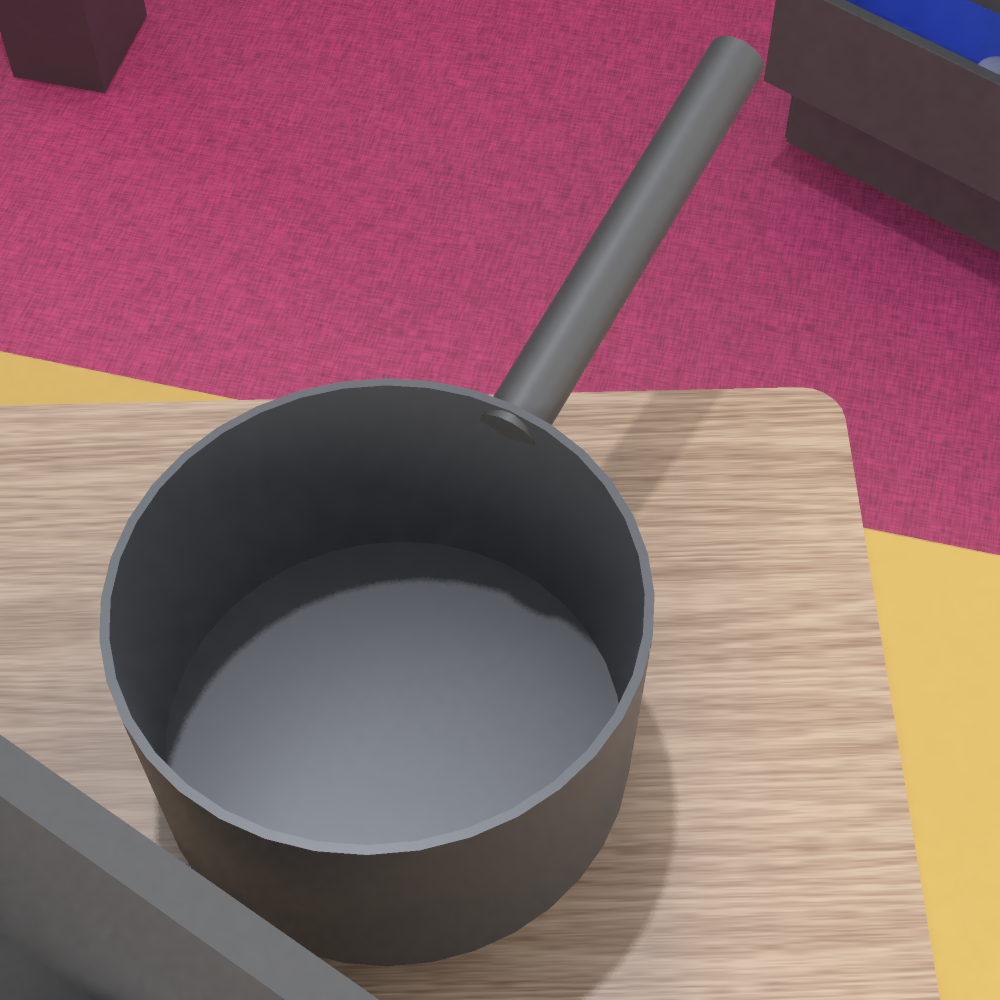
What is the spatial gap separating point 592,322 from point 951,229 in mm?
1376

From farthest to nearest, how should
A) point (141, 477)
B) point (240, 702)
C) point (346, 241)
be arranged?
point (346, 241), point (141, 477), point (240, 702)

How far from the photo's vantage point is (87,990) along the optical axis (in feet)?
1.887

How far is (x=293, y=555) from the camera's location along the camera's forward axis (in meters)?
0.670

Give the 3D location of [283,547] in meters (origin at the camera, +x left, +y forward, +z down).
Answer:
(0.079, 0.663, 0.017)

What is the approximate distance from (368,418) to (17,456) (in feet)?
0.553

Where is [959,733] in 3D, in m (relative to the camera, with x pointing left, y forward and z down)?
(-0.161, 0.641, 0.082)

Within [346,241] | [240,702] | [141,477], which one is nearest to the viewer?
[240,702]

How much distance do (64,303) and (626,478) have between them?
1267 mm

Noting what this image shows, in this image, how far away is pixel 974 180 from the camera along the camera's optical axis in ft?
5.670

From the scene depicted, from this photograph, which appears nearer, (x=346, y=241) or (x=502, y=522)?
(x=502, y=522)

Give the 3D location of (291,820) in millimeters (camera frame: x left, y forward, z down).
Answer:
(70, 617, 108)

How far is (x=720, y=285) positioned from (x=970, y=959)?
51.98 inches

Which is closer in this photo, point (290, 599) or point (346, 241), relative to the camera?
point (290, 599)

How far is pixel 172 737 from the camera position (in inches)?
25.01

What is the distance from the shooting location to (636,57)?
6.733 feet

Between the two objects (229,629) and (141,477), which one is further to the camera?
(141,477)

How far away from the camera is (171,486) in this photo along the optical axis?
1.934 ft

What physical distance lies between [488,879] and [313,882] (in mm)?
53

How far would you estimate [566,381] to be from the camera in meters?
0.610

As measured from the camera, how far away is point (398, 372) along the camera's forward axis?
70.86 inches

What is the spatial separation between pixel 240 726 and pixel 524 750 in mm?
100

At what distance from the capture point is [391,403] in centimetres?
61.4
